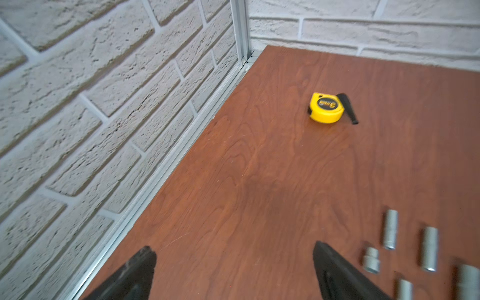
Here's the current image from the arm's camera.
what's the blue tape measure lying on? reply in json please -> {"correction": "the tape measure is yellow, not blue", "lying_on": "a brown wood-look surface"}
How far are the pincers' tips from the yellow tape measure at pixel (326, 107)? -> 29.2 centimetres
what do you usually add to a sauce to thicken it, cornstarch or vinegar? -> cornstarch
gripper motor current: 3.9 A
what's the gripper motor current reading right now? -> the gripper motor current is 3.9 A.
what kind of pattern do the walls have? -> they have a brick pattern with a rough-looking texture.
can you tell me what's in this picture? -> a yellow tape measure and several small metallic-looking pieces sit on a brown wood-look surface bordered by white brick-patterned walls, with dark gripper fingers at the bottom edge.
